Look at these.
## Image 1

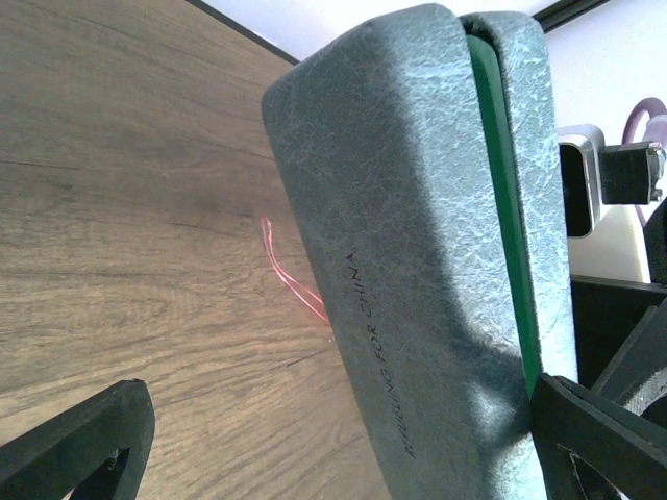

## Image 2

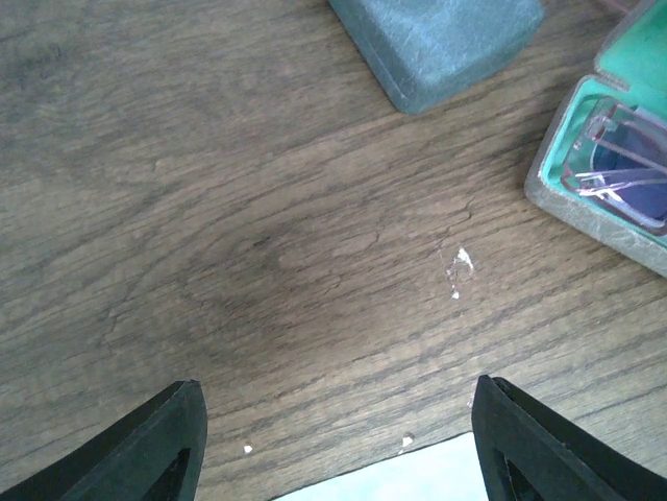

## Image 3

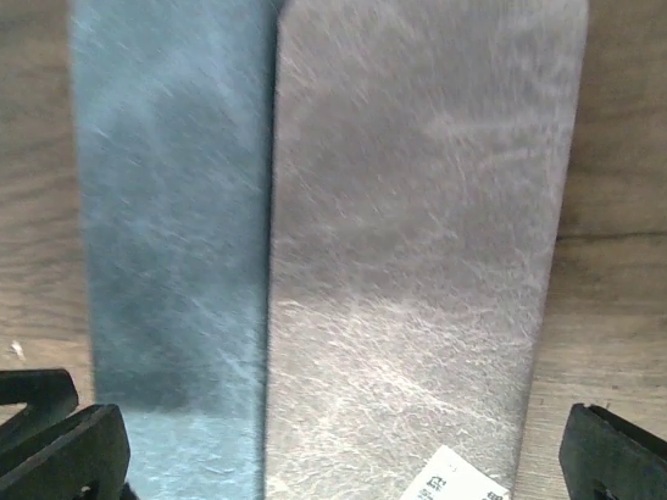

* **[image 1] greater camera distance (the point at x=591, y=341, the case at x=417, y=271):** The point at x=591, y=341.
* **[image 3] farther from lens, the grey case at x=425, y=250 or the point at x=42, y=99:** The point at x=42, y=99.
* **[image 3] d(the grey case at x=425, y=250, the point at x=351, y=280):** 19 millimeters.
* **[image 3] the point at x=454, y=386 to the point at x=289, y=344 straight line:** 43 millimeters.
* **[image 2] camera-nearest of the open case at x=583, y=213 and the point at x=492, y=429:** The point at x=492, y=429.
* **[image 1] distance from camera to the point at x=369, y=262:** 101 millimeters.
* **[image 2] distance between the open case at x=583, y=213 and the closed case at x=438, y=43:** 93 millimeters.
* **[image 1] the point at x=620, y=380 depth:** 114 millimeters.
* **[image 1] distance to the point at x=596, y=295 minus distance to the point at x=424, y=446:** 41 millimeters.
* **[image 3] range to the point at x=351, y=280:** 113 millimeters.
